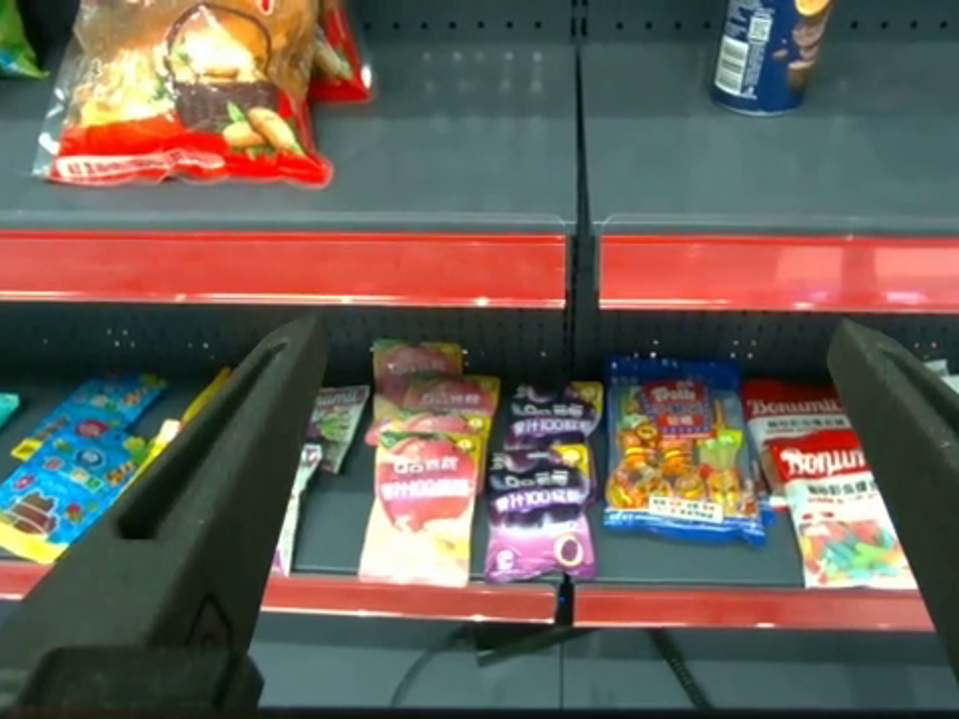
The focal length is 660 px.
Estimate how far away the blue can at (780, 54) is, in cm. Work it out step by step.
Real size ~ 6.3 cm
Edges: (719, 42), (815, 62)
Size in the image = sqrt((815 - 719)**2 + (62 - 42)**2) = 98 px
Depth = focal length * real size / size in the image = 660 * 6.3 / 98 = 42.4 cm
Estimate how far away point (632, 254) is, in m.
0.351
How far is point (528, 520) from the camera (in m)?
0.663
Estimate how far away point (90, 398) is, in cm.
78.4
